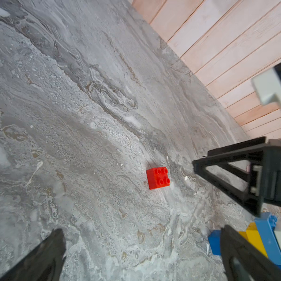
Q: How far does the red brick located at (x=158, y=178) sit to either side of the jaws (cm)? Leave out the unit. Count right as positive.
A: 2.6
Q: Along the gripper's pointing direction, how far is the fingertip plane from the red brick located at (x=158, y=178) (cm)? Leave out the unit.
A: 14.4
